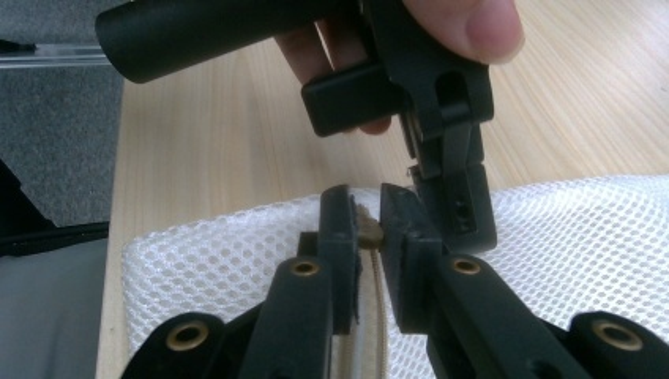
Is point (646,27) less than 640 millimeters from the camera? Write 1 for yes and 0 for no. 1
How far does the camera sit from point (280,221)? It's about 121 millimeters away.
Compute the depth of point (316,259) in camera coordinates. It's roughly 74 millimeters from the lens.
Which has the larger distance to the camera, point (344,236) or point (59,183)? Point (59,183), by depth.
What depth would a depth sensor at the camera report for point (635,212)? Maybe 168 millimeters.
